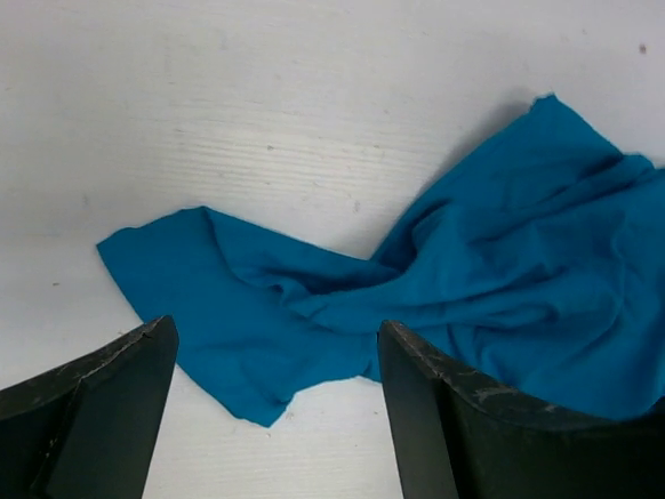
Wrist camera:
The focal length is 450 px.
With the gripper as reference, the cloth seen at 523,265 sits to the right.
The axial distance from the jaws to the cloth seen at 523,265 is 0.119m.
